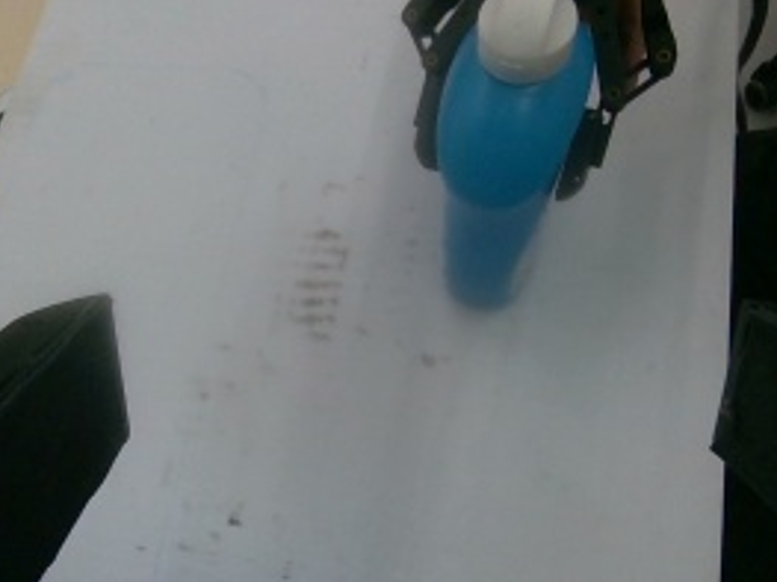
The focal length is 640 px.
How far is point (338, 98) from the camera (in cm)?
43.3
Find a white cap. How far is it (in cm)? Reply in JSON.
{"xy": [527, 25], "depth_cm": 20.4}
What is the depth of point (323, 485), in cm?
36.0
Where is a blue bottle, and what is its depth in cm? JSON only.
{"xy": [521, 69], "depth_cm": 21.3}
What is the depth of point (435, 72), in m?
0.280
